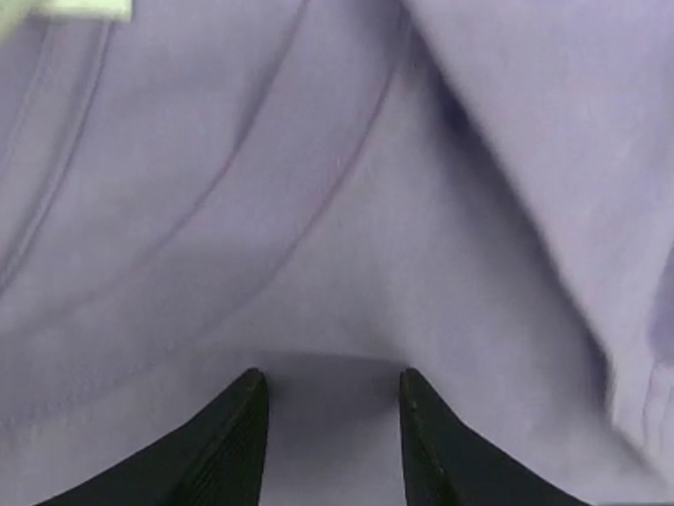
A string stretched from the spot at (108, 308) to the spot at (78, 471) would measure 1.5 inches.
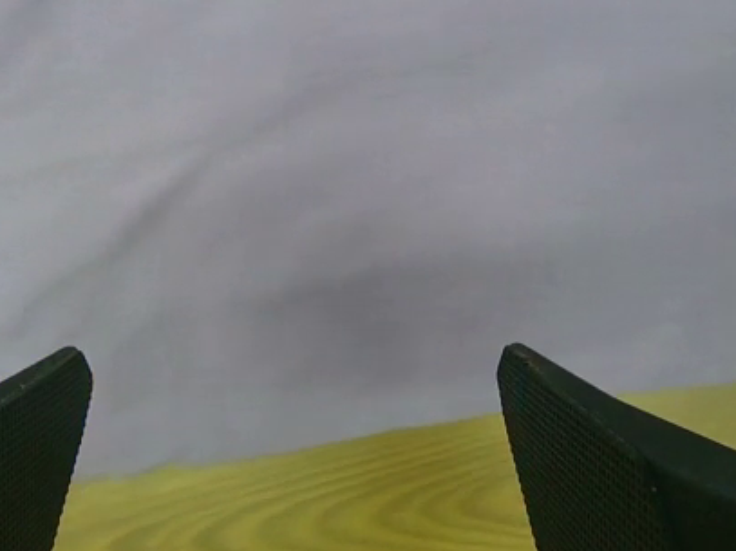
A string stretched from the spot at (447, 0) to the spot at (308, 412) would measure 5.1 inches.
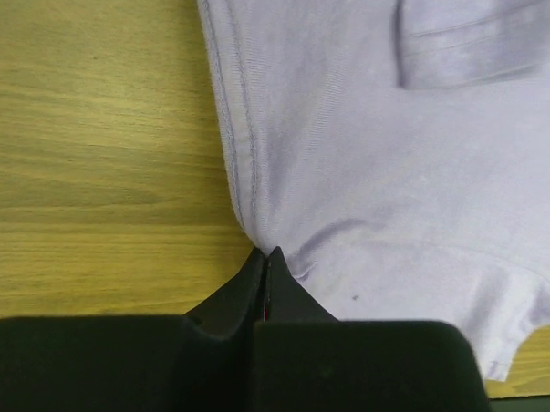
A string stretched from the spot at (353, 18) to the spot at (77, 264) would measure 6.2 inches.
